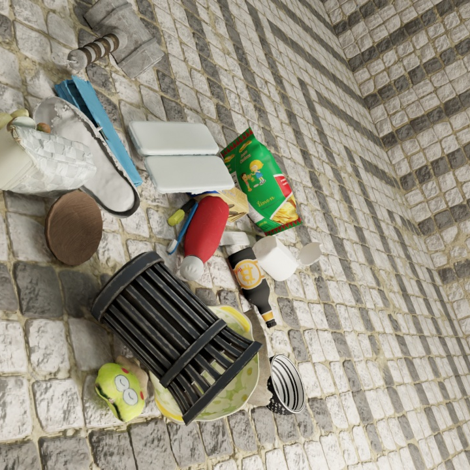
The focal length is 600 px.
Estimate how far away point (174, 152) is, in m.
1.252
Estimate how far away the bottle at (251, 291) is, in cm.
132.9
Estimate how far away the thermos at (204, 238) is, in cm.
122.9
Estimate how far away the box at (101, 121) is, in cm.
113.1
